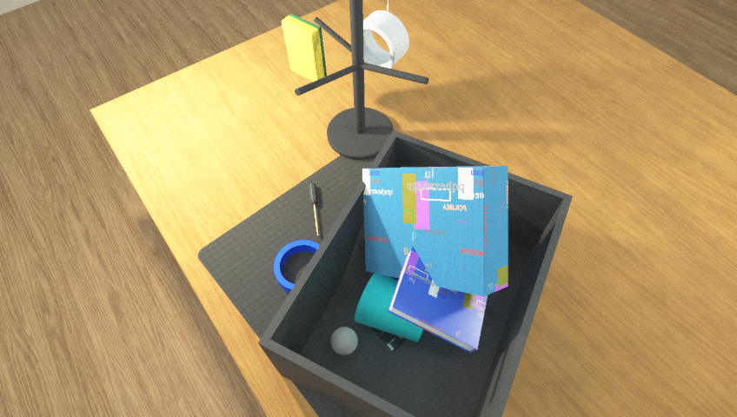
**Question:** Calculate the distance from point (x=64, y=60) to point (x=610, y=341). (in cm) Format: JSON
**Answer:** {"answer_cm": 255.9}

**Question:** From this vantage point, how far off is the sponge at (x=304, y=47)? (in cm) Format: JSON
**Answer:** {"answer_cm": 84.5}

**Question:** I'd like to know which is nearer the camera: the box at (x=439, y=224) or the screwdriver at (x=314, y=201). Format: JSON
**Answer:** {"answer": "box"}

**Question:** Which one is more distant from the lens: point (x=286, y=314) or point (x=64, y=60)? Format: JSON
**Answer:** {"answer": "point (x=64, y=60)"}

**Question:** Quick one: point (x=635, y=76) nearer the lens than point (x=391, y=380)? Format: JSON
**Answer:** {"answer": false}

